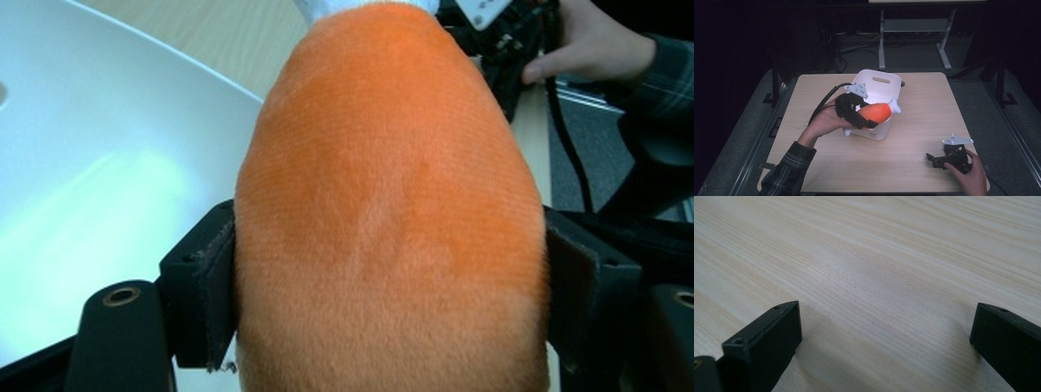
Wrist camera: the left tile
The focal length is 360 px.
- Depth estimate for the spot at [240, 63], please.
- 389mm
- Guess how far the orange plush located at [385, 215] is from the lens.
- 64mm
- Depth reading at the spot at [443, 163]?
- 67mm
- At what distance from the camera does the spot at [374, 69] appear?
- 74mm
- So how far away from us is the spot at [452, 188] in this picture?
- 66mm
- If you stretched a string from the orange plush located at [385, 215] straight to the spot at [250, 241], how long would it be?
- 30mm
